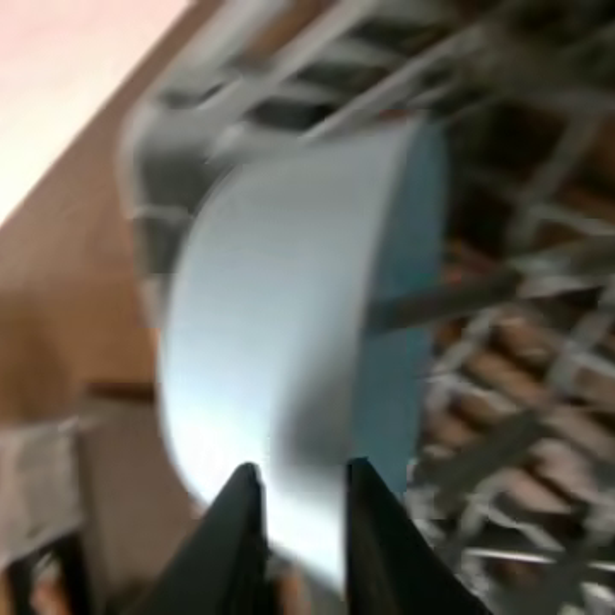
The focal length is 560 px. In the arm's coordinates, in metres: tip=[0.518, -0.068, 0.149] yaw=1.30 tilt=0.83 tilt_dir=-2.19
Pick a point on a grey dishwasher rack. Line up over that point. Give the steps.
Grey dishwasher rack: at (605, 342)
Going straight down, the gripper lands at: (587, 358)
Gap right in the image ≈ 0.004 m
Gap up in the image ≈ 0.006 m
Image right, in the arm's axes = (cos(yaw), sin(yaw)) = (cos(1.30), sin(1.30)) = (0.267, 0.964)
Image up, in the arm's axes = (-sin(yaw), cos(yaw)) = (-0.964, 0.267)
Move = gap right · image right + gap up · image up = 0.004 · (0.267, 0.964) + 0.006 · (-0.964, 0.267) = (-0.005, 0.005) m
Goal = tip + move = (0.518, -0.068) + (-0.005, 0.005) = (0.513, -0.063) m
Distance to move = √((-0.005)² + 0.005²) = 0.007 m
Lined up before the move (within 0.02 m)? 0.007 < 0.02, so yes
